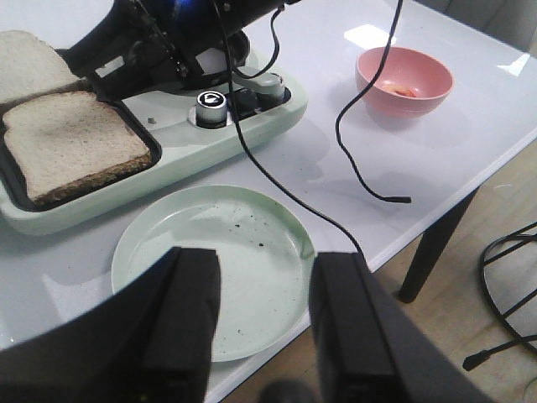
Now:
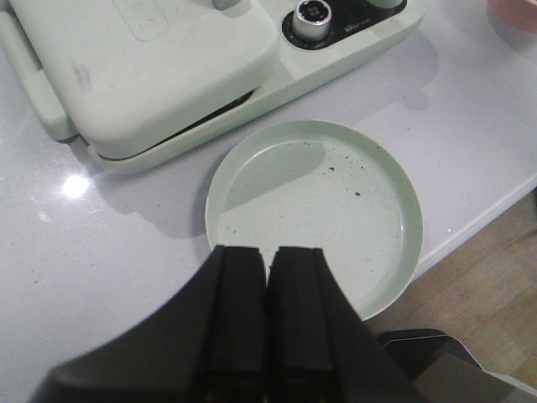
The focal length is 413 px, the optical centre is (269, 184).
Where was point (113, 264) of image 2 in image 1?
[16, 324]
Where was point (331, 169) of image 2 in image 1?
[237, 226]
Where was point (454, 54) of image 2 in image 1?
[340, 137]
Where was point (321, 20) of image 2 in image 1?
[218, 105]
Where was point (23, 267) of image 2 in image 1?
out of view
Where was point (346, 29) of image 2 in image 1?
[242, 114]
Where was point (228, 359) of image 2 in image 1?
on the gripper
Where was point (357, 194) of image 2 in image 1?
[261, 245]
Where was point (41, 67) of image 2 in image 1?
out of view
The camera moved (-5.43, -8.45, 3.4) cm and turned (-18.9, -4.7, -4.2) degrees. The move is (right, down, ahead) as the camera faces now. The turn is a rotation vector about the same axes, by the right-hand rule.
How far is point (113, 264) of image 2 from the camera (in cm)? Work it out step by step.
Same point in image 1: (16, 324)
Lens distortion: small
Corrected for the turn = (16, 324) rotated by (18.9, 4.7, 4.2) degrees = (67, 164)
Disparity in y = 164 - 264 = -100 px
Pixels from centre = 164 - 184 = -20 px
Depth = (focal length * move down - pixels from centre * move ahead) / disparity = (413 * (-8.45) - (-20) * 3.4) / (-100) = (-3489.85 - (-68)) / (-100) = -3421.85 / (-100) = 34.2 cm
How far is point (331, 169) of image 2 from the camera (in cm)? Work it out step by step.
Same point in image 1: (237, 226)
Lens distortion: small
Corrected for the turn = (237, 226) rotated by (18.9, 4.7, 4.2) degrees = (273, 87)
Disparity in y = 87 - 169 = -82 px
Pixels from centre = 87 - 184 = -97 px
Depth = (focal length * move down - pixels from centre * move ahead) / disparity = (413 * (-8.45) - (-97) * 3.4) / (-82) = (-3489.85 - (-329.8)) / (-82) = -3160.05 / (-82) = 38.5 cm
